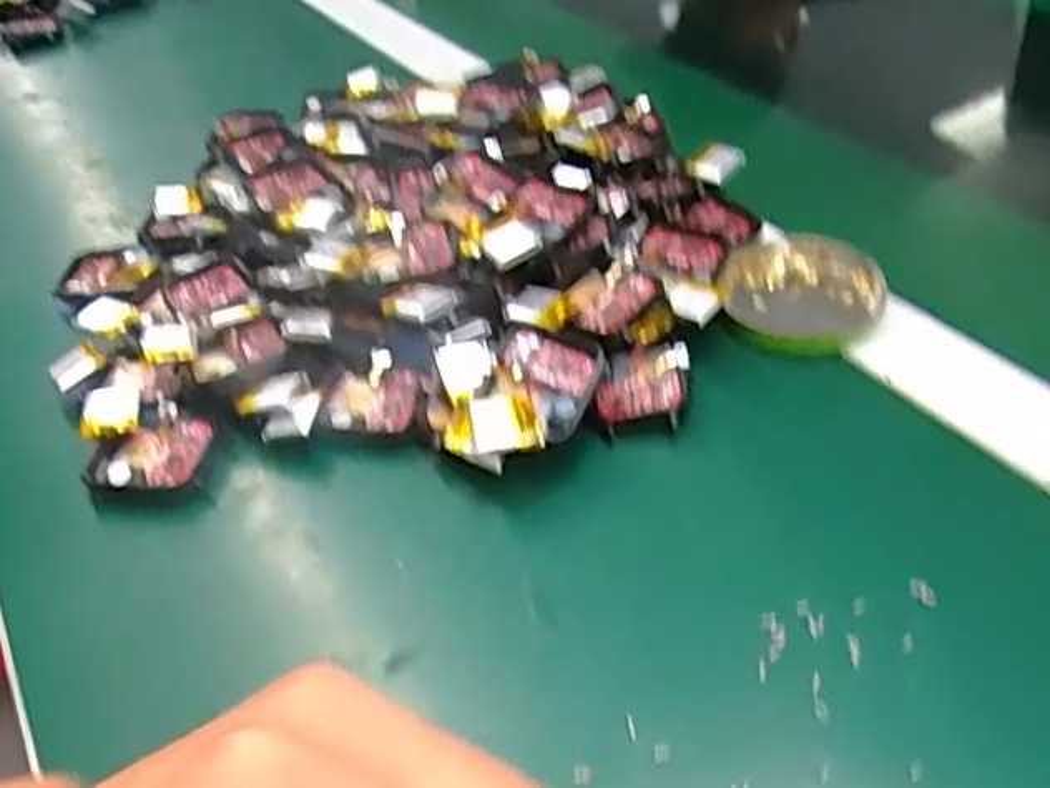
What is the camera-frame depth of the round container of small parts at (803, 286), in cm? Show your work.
Edge pixels: (720, 294), (888, 294)
Actual size parallel to the image plane ≈ 6.9 cm
Size in pixels = 888 − 720 = 168 px
Focal length ≈ 960 px
Depth = focal length × actual size / size in pixels = 960 × 6.9 / 168 = 39.4 cm
